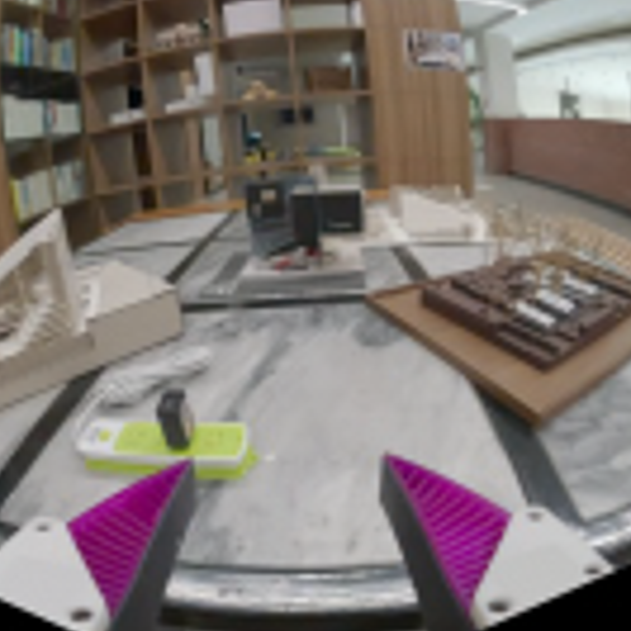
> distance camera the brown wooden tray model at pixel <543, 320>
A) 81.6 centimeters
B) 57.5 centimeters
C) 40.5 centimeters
B
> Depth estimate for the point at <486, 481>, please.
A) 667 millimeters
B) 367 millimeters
B
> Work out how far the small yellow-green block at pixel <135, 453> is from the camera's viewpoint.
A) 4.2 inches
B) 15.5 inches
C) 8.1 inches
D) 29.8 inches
B
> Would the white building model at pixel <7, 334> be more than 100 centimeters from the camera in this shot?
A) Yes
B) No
B
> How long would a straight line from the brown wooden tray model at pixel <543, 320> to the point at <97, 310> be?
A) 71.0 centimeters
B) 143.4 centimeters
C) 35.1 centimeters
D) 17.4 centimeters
A
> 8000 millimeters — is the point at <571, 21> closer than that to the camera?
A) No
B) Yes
B
